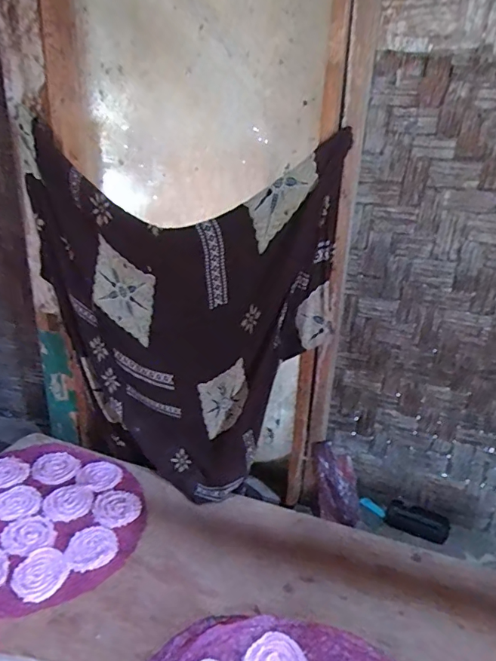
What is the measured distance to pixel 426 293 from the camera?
2.573 ft

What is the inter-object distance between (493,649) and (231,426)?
0.472m

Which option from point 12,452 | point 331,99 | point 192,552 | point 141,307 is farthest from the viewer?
point 12,452

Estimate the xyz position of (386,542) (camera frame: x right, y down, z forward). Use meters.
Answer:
(0.225, 0.346, 0.761)

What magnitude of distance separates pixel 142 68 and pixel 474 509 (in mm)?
991

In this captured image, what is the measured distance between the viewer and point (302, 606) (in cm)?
64.5

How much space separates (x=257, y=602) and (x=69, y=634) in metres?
0.247

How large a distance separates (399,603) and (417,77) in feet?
2.451

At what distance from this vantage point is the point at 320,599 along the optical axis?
65.7cm

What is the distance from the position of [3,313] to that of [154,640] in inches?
35.60

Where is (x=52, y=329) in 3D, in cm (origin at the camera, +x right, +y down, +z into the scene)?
(-40.8, -0.2, 95.5)

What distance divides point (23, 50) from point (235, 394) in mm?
668

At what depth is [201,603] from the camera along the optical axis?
0.632 m

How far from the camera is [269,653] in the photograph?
568 millimetres

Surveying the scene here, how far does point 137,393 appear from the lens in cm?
84.4

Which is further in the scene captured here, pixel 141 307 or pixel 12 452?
pixel 12 452

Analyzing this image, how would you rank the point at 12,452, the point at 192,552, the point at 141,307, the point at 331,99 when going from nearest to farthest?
the point at 331,99 → the point at 192,552 → the point at 141,307 → the point at 12,452

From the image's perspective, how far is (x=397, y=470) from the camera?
923 millimetres

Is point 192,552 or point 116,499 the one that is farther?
point 116,499

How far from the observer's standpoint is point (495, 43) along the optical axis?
633 mm

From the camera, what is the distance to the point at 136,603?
2.066 ft

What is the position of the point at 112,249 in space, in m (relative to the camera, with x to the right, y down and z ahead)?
(-0.233, -0.140, 0.785)

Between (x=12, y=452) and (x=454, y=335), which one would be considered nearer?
(x=454, y=335)
